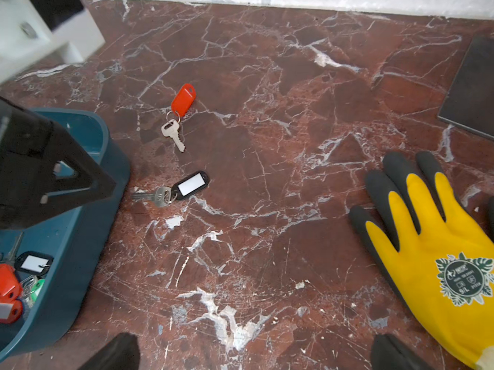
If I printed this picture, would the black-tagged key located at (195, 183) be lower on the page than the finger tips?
No
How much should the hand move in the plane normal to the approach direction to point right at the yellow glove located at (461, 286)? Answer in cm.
Right by 17.4 cm; down by 6.4 cm
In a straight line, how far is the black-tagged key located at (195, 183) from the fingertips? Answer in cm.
About 23.1 cm
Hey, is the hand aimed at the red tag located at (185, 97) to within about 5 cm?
No
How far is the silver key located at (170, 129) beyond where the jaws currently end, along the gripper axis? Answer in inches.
About 11.1 in
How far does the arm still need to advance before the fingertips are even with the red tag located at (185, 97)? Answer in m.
About 0.305 m
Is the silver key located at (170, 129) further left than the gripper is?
Yes
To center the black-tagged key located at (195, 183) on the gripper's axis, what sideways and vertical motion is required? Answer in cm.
Left by 7.5 cm; down by 2.7 cm
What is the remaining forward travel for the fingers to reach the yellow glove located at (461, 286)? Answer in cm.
About 9.6 cm
